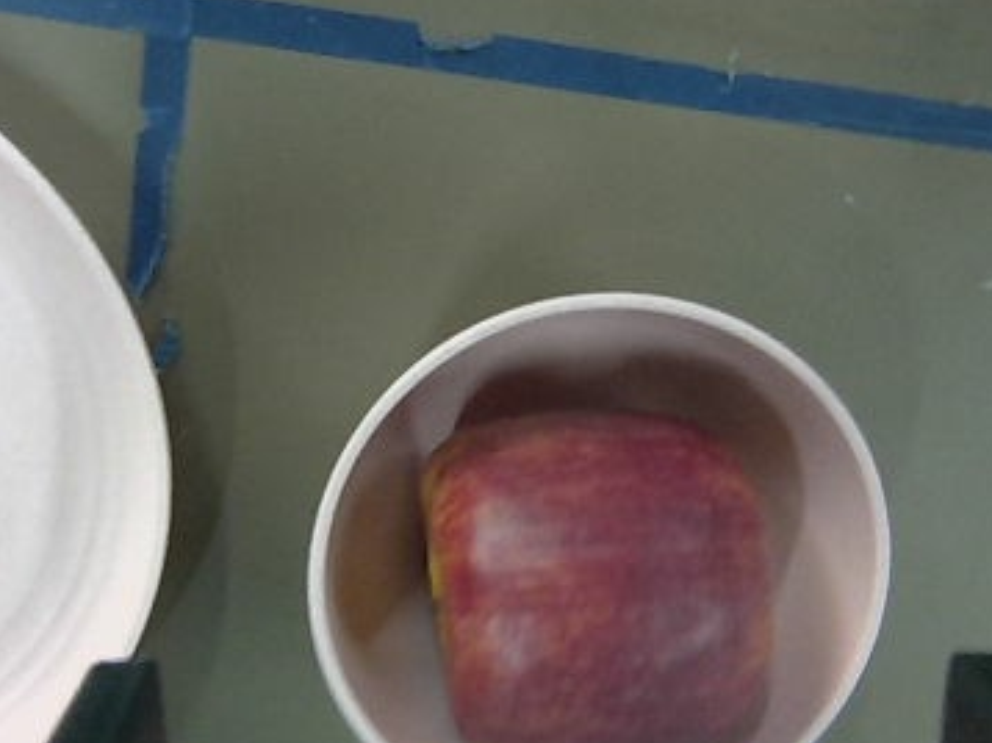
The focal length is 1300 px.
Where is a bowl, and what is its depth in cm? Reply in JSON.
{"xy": [583, 350], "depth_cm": 28.1}
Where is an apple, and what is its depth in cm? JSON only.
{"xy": [594, 539], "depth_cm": 24.4}
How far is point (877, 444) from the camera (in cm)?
31.7
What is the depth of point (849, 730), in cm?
33.4
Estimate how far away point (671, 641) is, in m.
0.245
